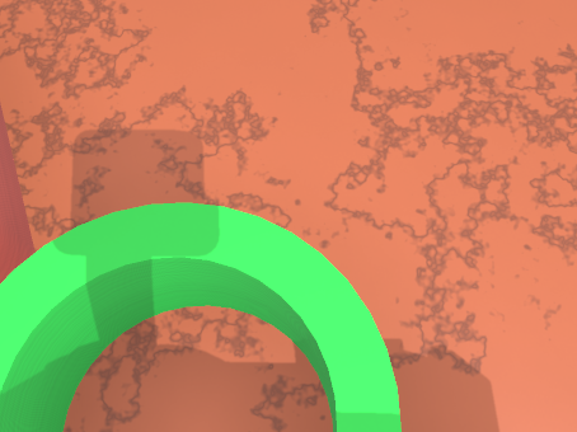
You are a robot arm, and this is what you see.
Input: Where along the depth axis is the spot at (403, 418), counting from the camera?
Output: Around 8.5 inches
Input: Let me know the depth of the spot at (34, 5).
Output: Around 10.6 inches
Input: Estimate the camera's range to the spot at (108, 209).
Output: Around 9.5 inches
